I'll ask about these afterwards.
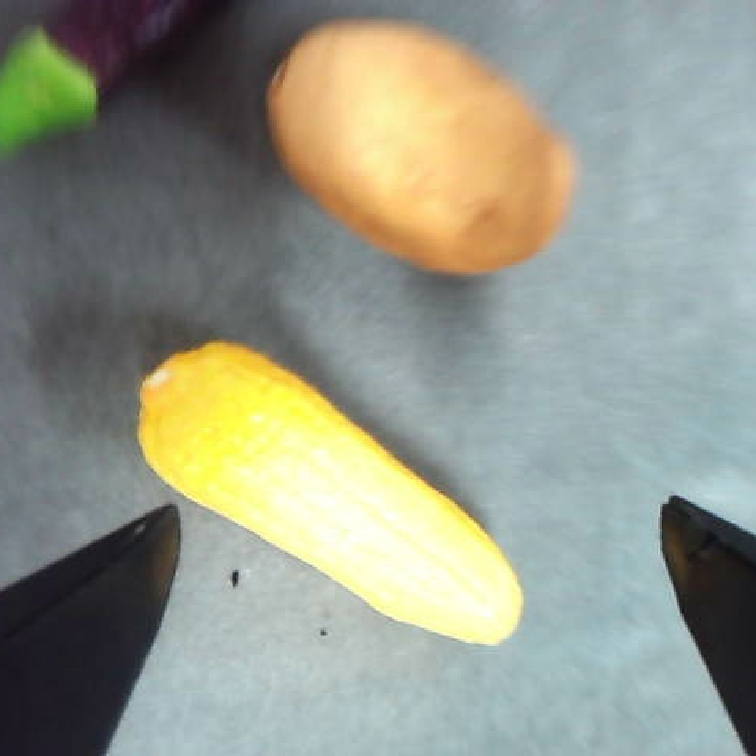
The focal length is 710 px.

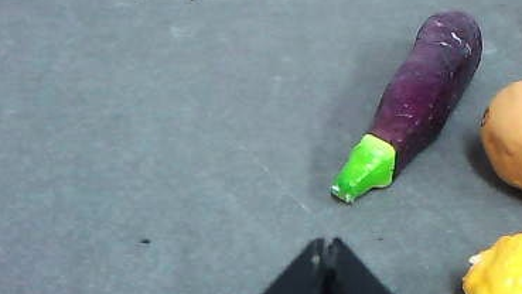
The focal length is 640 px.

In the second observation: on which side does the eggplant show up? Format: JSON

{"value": "right"}

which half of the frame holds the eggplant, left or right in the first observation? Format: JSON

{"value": "left"}

